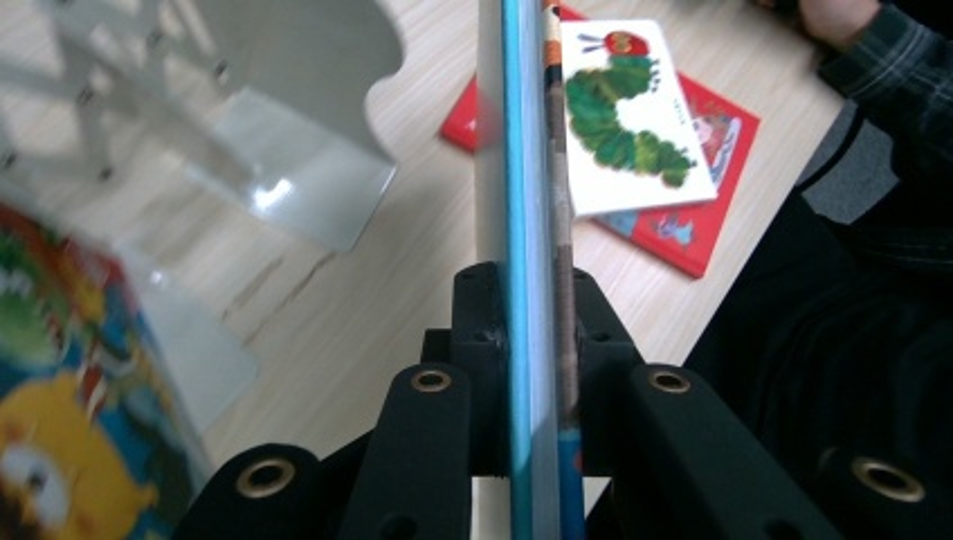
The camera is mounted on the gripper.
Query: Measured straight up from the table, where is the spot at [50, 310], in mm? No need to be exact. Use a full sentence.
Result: The spot at [50, 310] is 83 millimetres above the table.
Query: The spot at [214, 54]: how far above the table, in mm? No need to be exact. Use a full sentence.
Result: Relative to the table, the height of the spot at [214, 54] is 50 millimetres.
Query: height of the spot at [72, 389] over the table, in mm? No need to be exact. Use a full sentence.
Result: The spot at [72, 389] is 89 millimetres above the table.
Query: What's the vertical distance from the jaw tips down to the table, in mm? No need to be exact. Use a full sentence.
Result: The fingertips are 251 millimetres off the table.
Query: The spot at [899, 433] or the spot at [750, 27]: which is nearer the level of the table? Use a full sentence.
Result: The one that's lower is the spot at [750, 27].
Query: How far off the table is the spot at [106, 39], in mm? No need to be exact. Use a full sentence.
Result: The spot at [106, 39] is 117 millimetres above the table.
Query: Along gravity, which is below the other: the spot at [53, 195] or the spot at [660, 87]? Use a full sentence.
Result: Of the spot at [53, 195] and the spot at [660, 87], the spot at [53, 195] is lower.
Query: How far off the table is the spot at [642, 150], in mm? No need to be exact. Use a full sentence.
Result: Relative to the table, the height of the spot at [642, 150] is 24 millimetres.
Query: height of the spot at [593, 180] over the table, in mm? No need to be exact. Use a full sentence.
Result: Relative to the table, the height of the spot at [593, 180] is 24 millimetres.
